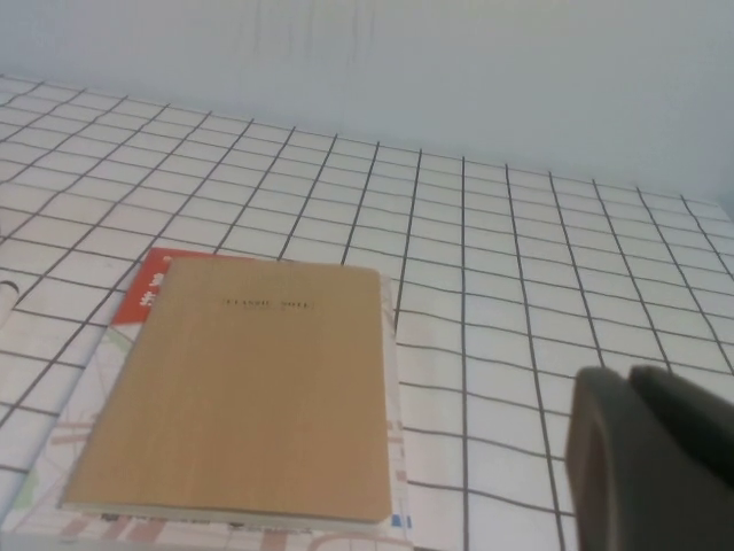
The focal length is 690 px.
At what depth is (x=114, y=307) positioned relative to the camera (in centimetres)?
45.6

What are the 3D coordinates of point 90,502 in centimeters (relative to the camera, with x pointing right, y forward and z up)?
(-11.4, 29.9, -9.4)

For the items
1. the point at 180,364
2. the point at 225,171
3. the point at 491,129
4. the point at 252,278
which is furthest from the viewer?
the point at 491,129

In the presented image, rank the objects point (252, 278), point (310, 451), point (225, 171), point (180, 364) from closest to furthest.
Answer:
1. point (310, 451)
2. point (180, 364)
3. point (252, 278)
4. point (225, 171)

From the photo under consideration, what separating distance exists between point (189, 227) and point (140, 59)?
0.316 meters

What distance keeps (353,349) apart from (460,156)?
0.434m

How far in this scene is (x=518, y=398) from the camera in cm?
43.2

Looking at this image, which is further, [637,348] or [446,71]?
[446,71]

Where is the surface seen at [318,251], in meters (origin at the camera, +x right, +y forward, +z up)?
(-0.032, 0.555, 0.025)

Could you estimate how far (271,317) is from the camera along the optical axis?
42.3 centimetres

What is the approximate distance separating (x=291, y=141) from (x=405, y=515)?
510 mm

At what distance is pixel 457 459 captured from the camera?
0.379m

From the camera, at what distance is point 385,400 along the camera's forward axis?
38.3 cm

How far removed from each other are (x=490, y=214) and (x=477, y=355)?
23.4 cm

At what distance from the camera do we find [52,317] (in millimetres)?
438

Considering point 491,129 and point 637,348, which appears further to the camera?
point 491,129

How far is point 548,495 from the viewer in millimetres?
367

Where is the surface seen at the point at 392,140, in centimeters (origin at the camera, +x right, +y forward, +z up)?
(4.0, 78.5, 16.2)

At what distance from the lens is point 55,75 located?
2.625ft

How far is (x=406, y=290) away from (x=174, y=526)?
0.884 ft

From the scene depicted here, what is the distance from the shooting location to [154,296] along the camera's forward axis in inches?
17.36

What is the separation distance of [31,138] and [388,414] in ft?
1.599

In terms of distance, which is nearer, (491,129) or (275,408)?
(275,408)
